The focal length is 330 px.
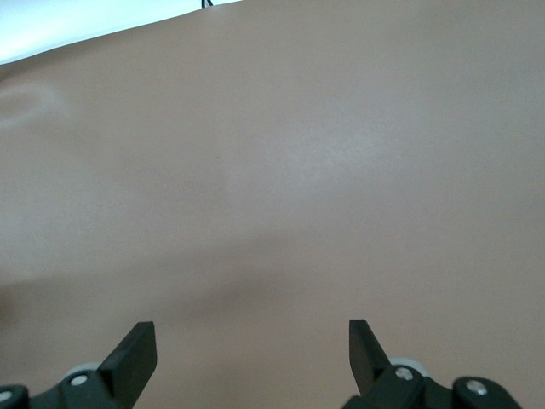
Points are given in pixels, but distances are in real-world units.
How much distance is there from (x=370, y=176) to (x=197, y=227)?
0.346 m

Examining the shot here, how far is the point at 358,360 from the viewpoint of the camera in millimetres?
140

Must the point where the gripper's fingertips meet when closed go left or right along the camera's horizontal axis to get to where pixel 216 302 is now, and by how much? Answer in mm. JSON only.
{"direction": "left", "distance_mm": 103}

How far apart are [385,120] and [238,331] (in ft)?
1.626

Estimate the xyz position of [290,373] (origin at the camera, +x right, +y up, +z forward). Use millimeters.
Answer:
(32, -333, 650)

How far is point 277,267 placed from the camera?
641 millimetres

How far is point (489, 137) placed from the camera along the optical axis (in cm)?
61.2

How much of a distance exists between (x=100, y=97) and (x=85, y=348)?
502 millimetres

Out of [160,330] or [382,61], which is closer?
[382,61]

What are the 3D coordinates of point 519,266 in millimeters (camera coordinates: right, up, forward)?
(469, -116, 624)

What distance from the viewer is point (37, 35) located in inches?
24.65

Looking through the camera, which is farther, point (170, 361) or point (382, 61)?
point (170, 361)

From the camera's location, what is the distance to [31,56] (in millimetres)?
636

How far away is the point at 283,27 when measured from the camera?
2.019 ft

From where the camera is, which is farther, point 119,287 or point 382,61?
point 119,287

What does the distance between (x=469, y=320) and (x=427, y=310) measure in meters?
0.084

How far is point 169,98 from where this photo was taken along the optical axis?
630 mm

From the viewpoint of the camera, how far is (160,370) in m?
0.655

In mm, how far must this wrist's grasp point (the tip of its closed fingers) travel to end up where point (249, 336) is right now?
526

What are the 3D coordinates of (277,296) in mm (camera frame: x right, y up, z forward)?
(5, -176, 644)

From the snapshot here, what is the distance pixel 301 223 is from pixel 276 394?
0.346 metres

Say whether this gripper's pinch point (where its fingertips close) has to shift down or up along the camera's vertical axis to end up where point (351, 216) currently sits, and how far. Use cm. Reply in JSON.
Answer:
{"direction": "up", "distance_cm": 3.9}

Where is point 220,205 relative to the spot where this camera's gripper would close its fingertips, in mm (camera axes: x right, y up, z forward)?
(-95, 60, 474)

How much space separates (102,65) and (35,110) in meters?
0.161

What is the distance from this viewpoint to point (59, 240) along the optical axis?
65.0 centimetres
